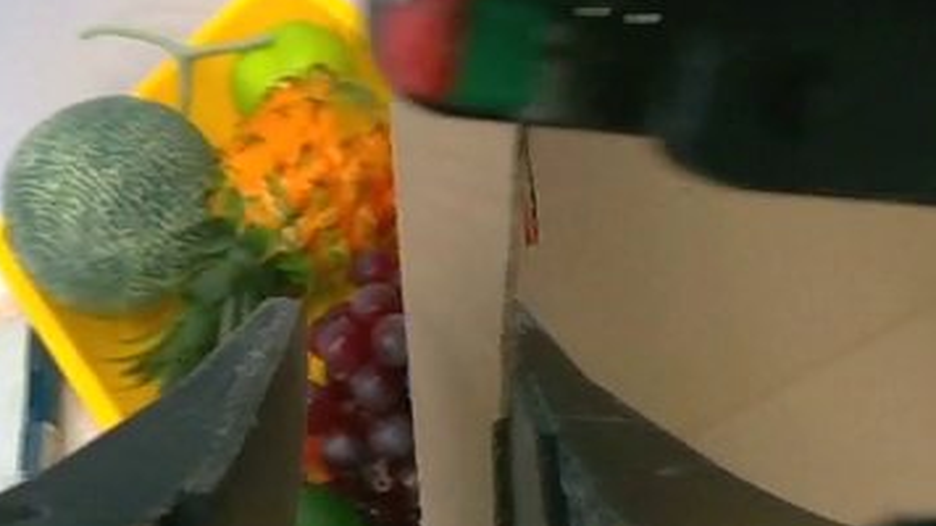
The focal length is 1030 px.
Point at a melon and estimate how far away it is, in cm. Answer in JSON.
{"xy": [111, 180], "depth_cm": 50.8}
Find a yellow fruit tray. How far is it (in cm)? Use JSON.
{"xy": [88, 345], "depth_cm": 52.9}
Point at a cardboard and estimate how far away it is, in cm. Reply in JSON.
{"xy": [876, 358], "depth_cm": 31.0}
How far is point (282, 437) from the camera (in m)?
0.093
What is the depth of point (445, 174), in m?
0.128
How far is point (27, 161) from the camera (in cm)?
51.9
